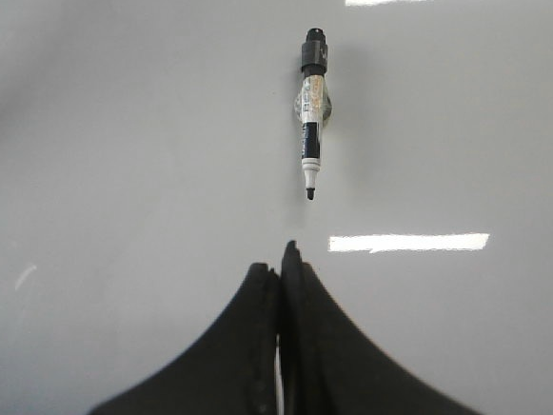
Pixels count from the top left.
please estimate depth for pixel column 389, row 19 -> Maybe 38.8 centimeters.
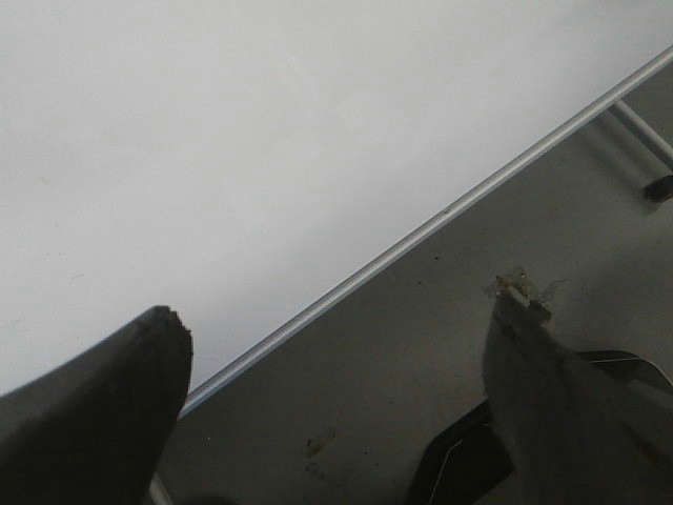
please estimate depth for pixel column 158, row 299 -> Maybe 37.8 centimeters.
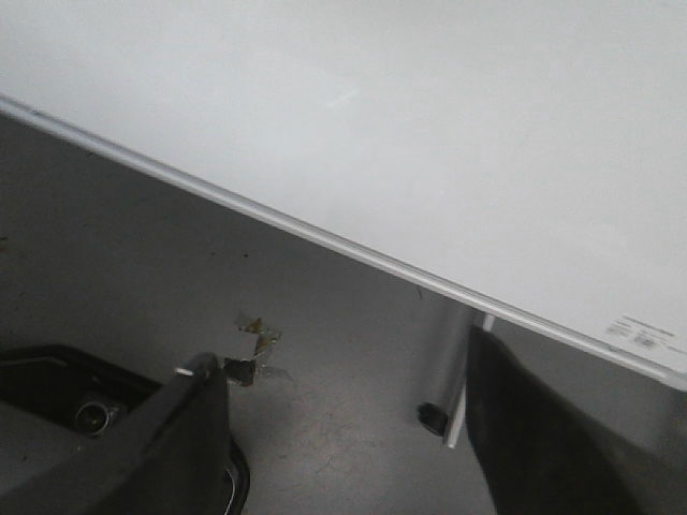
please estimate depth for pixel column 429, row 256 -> Maybe 43.1 centimeters.
